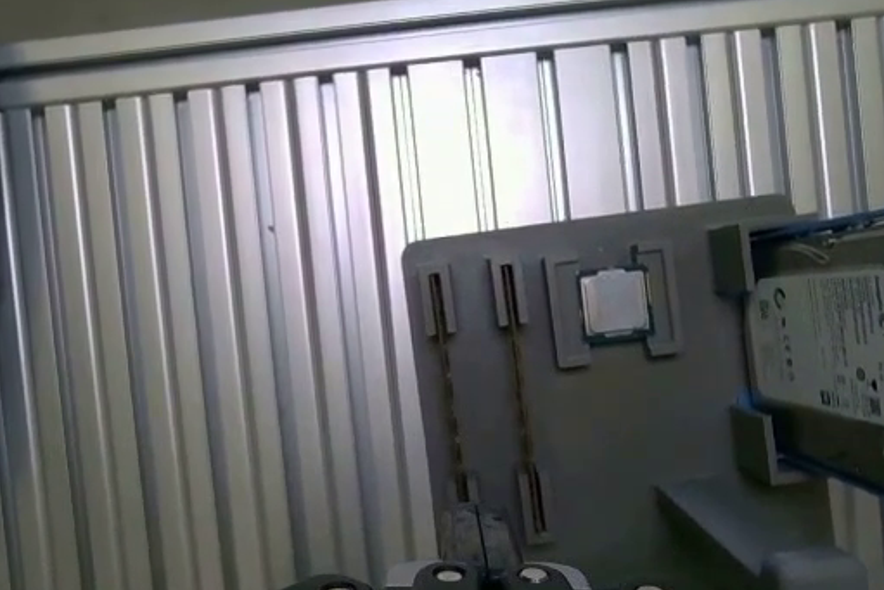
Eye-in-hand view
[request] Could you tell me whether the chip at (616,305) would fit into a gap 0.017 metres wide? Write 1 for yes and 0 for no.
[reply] 0
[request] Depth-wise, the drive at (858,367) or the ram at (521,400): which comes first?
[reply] the drive
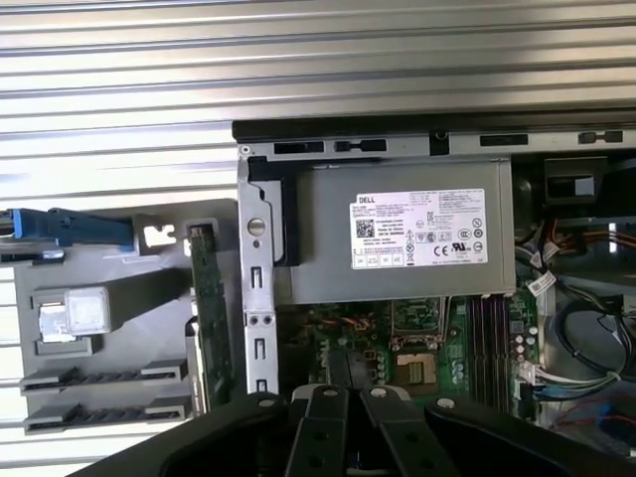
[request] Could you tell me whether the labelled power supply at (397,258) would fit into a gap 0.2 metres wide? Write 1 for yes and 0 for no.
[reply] 1
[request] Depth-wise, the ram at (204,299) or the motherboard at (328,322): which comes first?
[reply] the ram
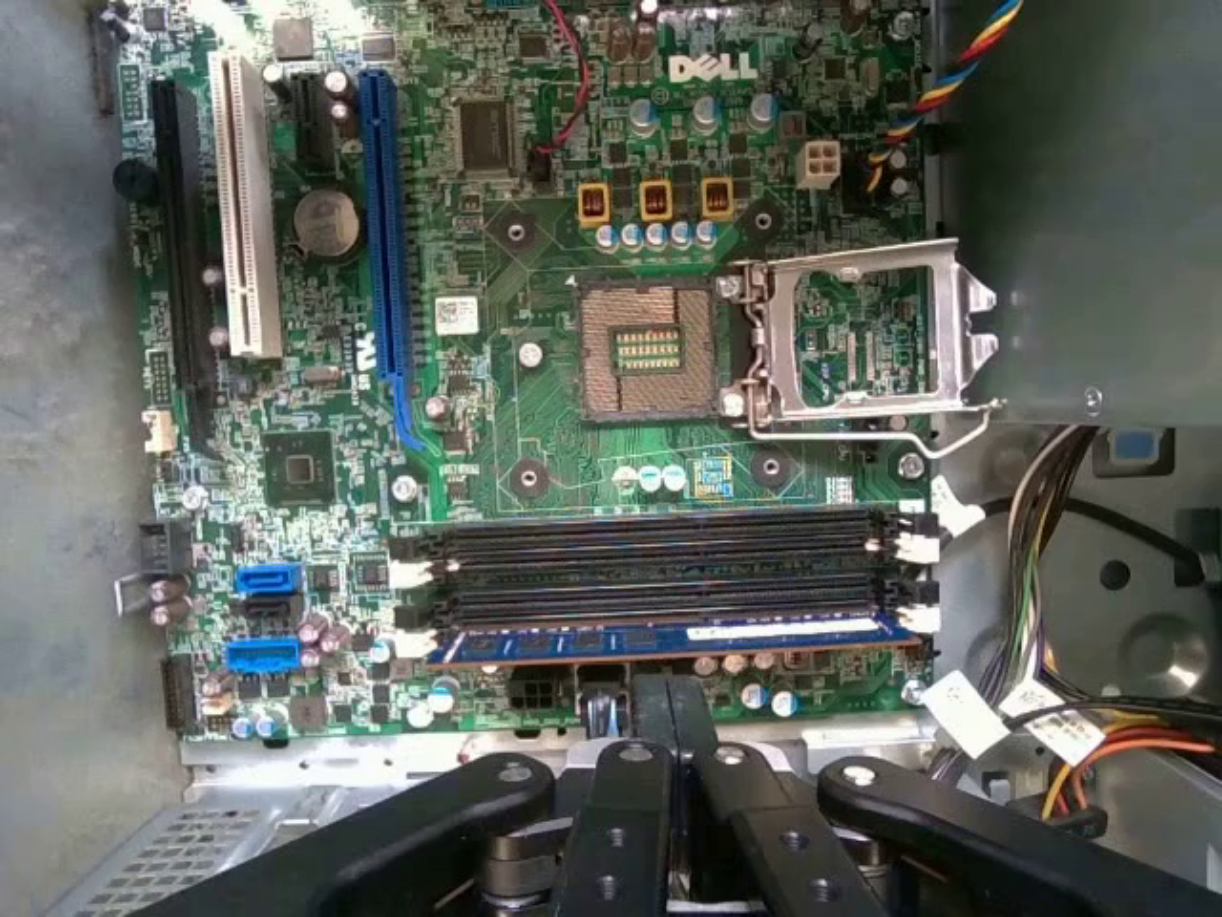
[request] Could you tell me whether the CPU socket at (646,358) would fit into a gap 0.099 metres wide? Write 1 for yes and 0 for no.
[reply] 1
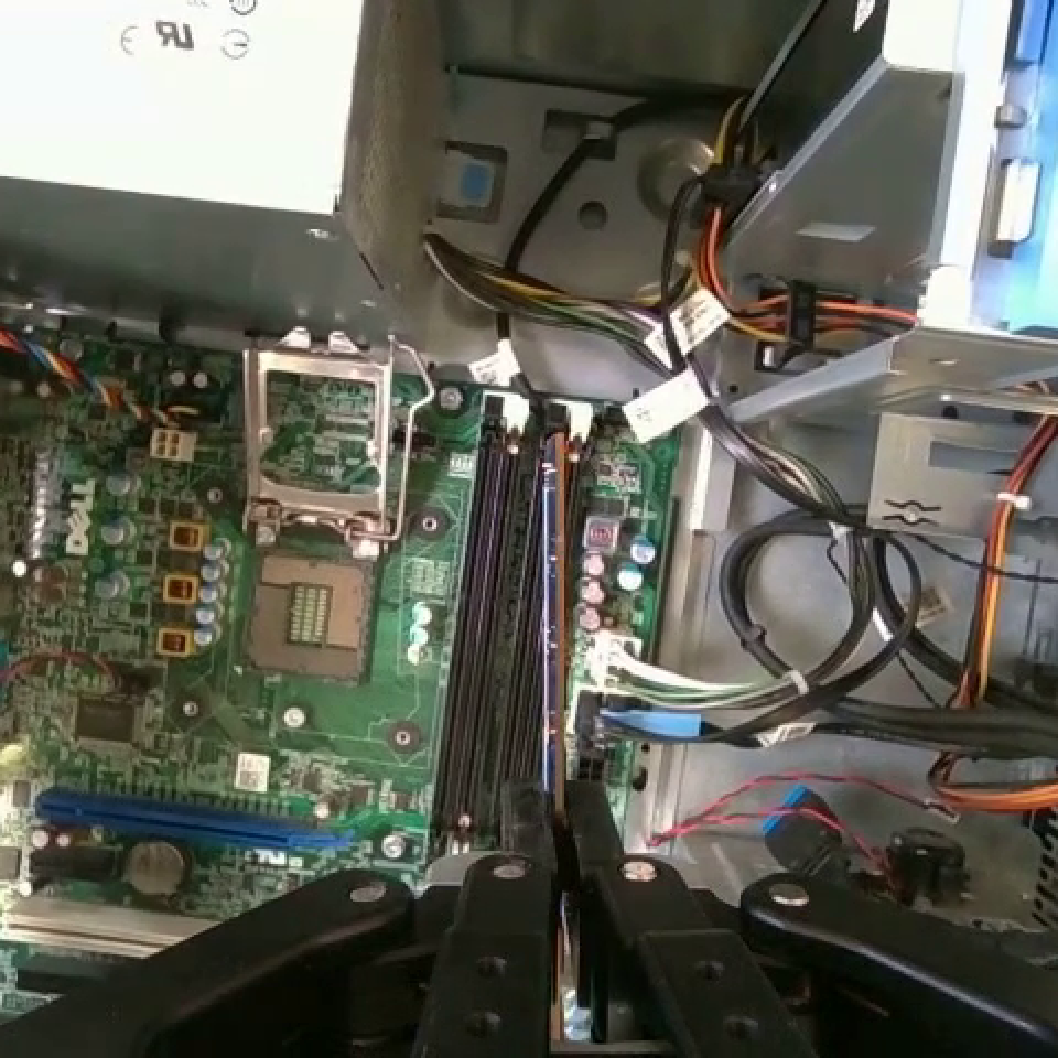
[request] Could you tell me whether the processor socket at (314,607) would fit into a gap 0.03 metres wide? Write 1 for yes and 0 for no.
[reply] 0
